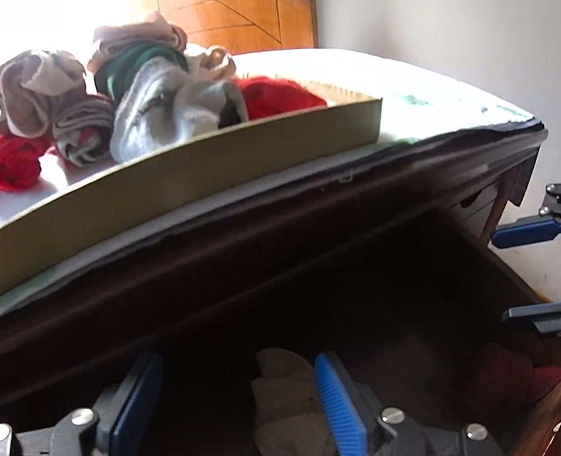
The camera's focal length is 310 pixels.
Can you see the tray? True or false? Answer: true
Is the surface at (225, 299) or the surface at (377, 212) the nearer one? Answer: the surface at (225, 299)
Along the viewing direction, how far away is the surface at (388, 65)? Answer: approx. 0.531 metres
